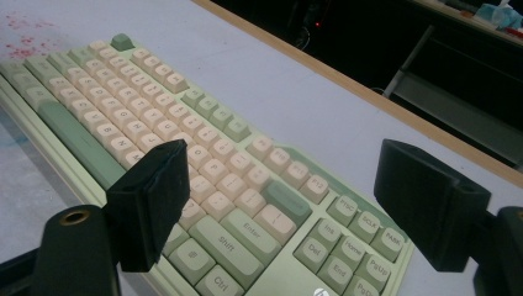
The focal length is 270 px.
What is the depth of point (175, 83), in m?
0.26
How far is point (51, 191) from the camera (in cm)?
19.2
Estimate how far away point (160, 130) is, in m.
0.22
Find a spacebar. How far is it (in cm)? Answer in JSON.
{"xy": [89, 152], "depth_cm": 19.1}
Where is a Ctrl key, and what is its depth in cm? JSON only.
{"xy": [216, 284], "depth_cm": 14.8}
